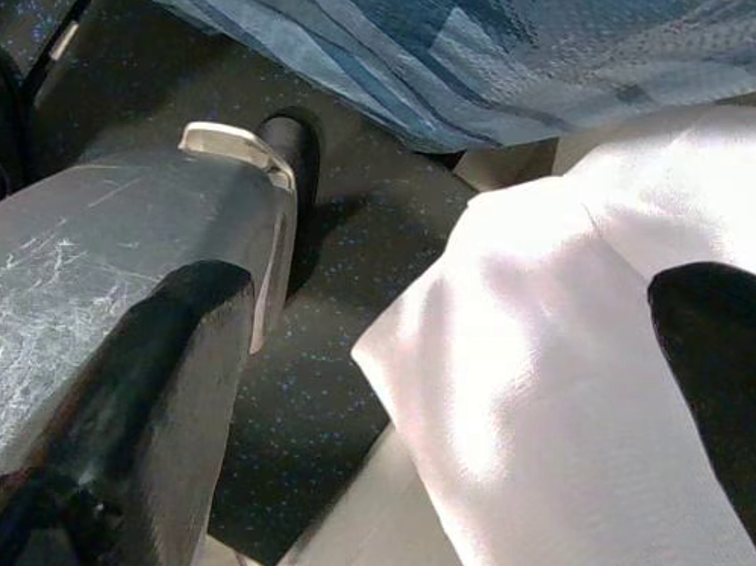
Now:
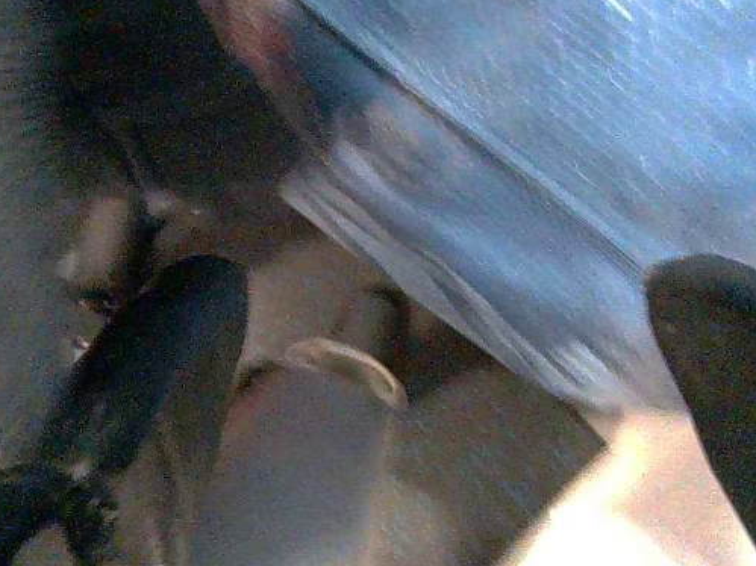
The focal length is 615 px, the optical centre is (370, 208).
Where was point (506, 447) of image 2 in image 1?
[436, 244]
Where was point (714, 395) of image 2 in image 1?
on the gripper
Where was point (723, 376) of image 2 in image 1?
on the gripper
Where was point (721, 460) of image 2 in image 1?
on the gripper
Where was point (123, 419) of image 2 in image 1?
on the gripper
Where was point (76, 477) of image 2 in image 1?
on the gripper
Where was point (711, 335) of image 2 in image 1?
on the gripper
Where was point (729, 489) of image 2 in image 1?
on the gripper
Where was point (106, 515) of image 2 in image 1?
on the gripper
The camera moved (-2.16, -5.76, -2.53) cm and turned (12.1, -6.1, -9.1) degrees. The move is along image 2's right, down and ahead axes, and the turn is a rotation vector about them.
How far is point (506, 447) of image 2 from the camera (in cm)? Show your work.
Same point in image 1: (436, 244)
Lens distortion: small
Without the rotation = (436, 244) rotated by (-12.1, 6.1, 9.1) degrees = (489, 396)
Shift in y = 396 - 447 = -51 px
Pixels from centre = 396 - 208 = 188 px
Depth = (focal length · move down - pixels from centre · move ahead) / shift = (615 · (-5.76) - 188 · (-2.53)) / (-51) = (-3542.4 - (-475.64)) / (-51) = -3066.76 / (-51) = 60.1 cm
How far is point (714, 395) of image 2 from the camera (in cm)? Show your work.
Same point in image 1: it moves with the camera, so can't triangulate
Depth by eye ≈ 8.6 cm
